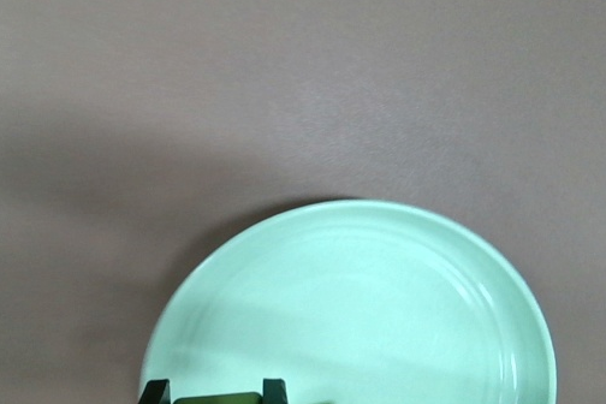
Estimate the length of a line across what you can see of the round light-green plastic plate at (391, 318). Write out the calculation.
Physical size ≈ 18.0 cm
Edge pixels: (197, 268), (555, 395)
Size in pixels = √((555 - 197)² + (395 - 268)²) = 380 px
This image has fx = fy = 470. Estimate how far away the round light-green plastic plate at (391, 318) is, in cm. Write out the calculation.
Distance = focal length · physical size / size in pixels = 470 · 18.0 / 380 = 22.3 cm
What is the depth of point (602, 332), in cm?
24.3
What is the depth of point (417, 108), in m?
0.224
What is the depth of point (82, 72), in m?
0.220
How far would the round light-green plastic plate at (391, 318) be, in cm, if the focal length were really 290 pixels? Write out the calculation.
Distance = focal length · physical size / size in pixels = 290 · 18.0 / 380 = 13.7 cm
